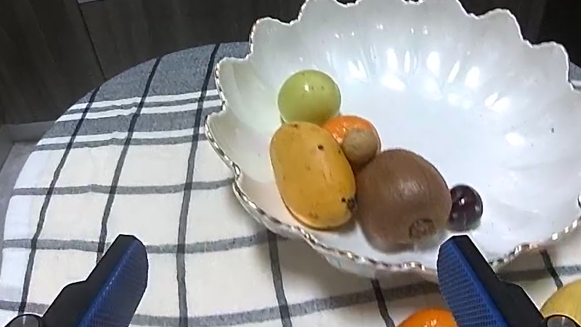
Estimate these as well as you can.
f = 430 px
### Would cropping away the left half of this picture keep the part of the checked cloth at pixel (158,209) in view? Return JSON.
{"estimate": "no"}

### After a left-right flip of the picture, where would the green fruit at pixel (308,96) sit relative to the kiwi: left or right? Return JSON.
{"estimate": "right"}

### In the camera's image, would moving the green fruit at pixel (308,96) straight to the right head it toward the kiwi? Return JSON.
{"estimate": "yes"}

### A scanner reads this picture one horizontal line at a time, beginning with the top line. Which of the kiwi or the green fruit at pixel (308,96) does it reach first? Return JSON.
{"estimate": "the green fruit"}

